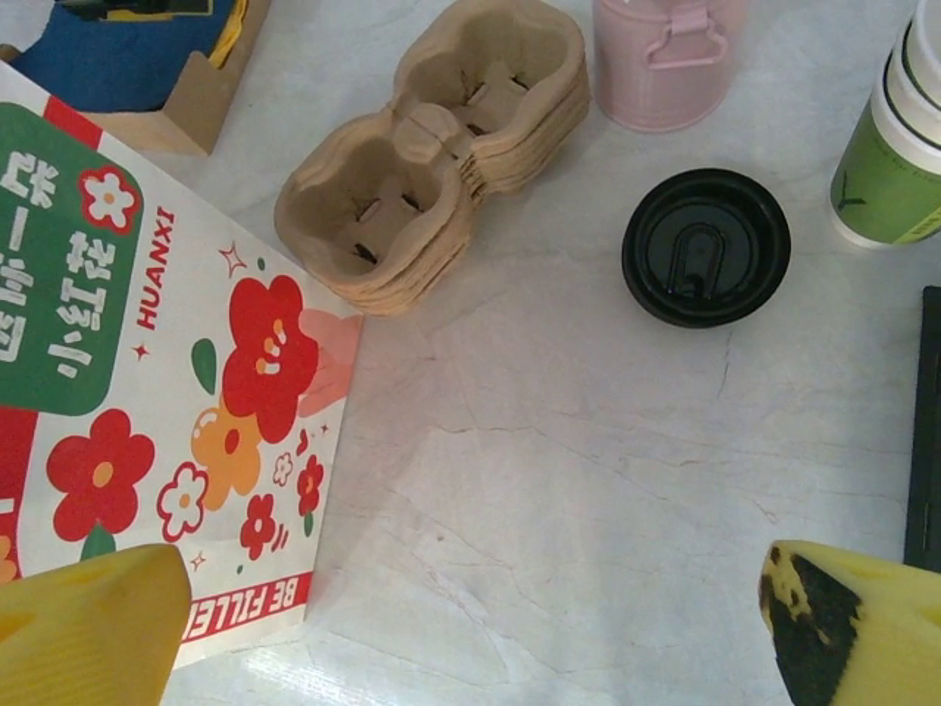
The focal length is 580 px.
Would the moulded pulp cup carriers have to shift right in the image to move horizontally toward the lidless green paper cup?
yes
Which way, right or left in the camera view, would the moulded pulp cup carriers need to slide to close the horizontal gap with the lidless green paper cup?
right
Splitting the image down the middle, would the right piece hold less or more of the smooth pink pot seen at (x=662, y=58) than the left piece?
more
